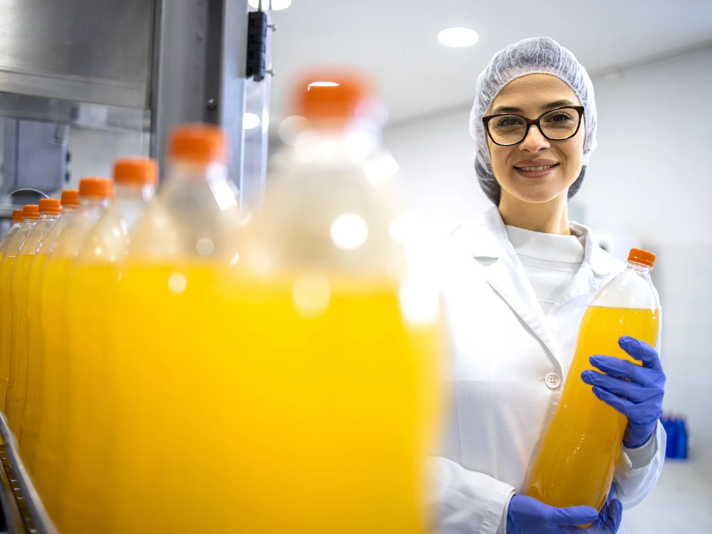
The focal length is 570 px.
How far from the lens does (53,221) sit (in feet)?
1.99

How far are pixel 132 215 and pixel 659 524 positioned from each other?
351 cm

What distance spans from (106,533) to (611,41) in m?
3.66

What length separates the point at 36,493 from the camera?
39 cm

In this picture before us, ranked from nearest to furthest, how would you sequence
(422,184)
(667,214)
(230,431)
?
(230,431) < (667,214) < (422,184)

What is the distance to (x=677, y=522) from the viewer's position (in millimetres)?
3095

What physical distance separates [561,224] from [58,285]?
3.77 feet

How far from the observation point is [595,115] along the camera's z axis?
1.40 m

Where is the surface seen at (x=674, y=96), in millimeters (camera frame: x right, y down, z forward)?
(1938, -1039, 3506)

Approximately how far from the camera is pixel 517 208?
133 cm

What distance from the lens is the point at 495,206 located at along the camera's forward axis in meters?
1.40

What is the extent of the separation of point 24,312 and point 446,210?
15.5 feet

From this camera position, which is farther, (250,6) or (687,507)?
(687,507)

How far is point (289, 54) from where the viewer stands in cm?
378

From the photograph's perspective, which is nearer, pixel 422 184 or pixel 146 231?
pixel 146 231

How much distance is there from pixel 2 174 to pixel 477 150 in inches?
46.9

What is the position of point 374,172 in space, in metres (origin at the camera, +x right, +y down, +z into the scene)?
(0.01, -0.05, 0.32)

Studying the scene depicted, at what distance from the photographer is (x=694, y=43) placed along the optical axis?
3315 millimetres

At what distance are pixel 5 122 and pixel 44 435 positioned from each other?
3.91 ft

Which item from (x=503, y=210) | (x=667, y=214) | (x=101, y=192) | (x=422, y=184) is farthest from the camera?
(x=422, y=184)

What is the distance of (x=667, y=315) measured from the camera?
11.8 ft

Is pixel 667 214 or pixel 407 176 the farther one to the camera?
pixel 407 176

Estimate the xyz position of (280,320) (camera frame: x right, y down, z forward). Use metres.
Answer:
(-0.04, 0.03, 0.30)
